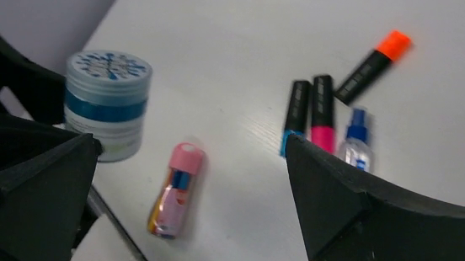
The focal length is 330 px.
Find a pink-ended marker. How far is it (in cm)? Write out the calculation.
Pixel: (323, 134)
Edge pixels: (312, 114), (334, 114)
Apparent size = 334 - 312 = 22 px
Actual size: about 2.6 cm
Distance from the camera = focal length * actual size / apparent size = 330 * 2.6 / 22 = 39.0 cm
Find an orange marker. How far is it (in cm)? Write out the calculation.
Pixel: (391, 50)
Edge pixels: (340, 100), (405, 35)
Apparent size = sqrt((405 - 340)^2 + (100 - 35)^2) = 92 px
Actual size: about 10.4 cm
Distance from the camera = focal length * actual size / apparent size = 330 * 10.4 / 92 = 37.3 cm
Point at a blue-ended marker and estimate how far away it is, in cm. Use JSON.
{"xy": [295, 124], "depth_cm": 41.7}
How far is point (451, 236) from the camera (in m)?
0.050
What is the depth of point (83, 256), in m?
0.539
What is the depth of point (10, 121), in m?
0.221
